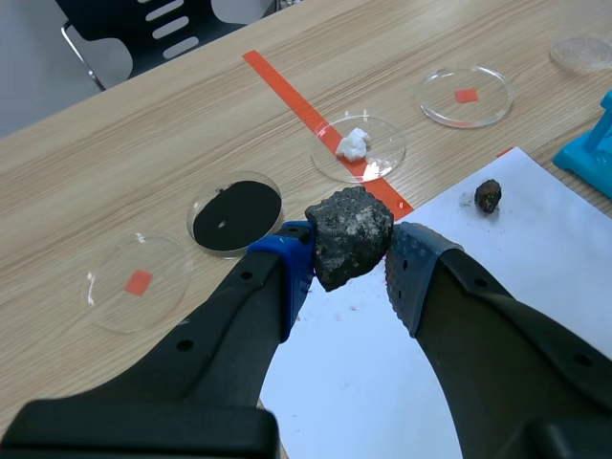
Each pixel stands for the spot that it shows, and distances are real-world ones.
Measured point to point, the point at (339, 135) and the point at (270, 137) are 73 mm apart.
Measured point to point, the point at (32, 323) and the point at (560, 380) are 374 mm apart.
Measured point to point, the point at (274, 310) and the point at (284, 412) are 165 mm apart.
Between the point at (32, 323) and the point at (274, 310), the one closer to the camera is the point at (274, 310).
